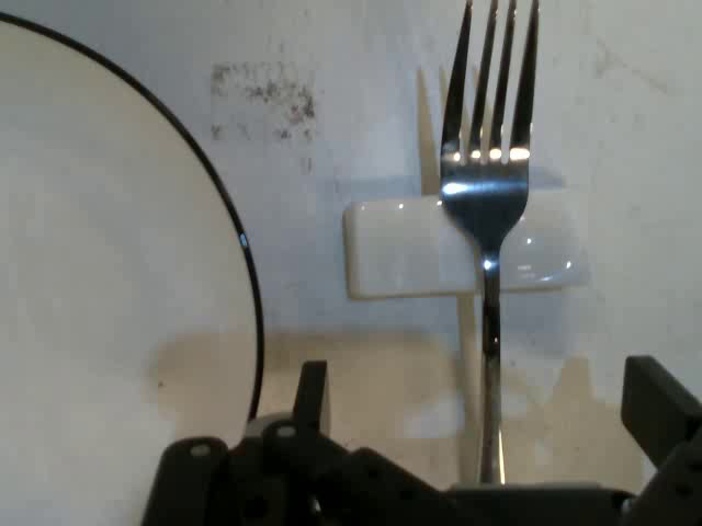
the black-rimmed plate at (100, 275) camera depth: 8 in
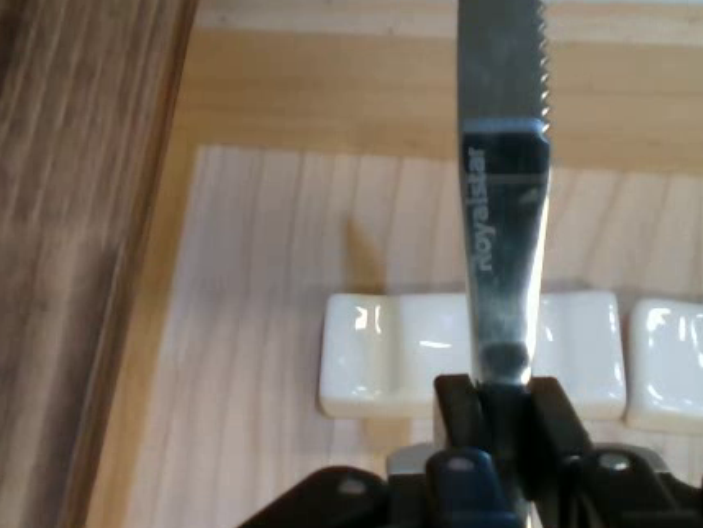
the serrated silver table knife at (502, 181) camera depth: 7 in
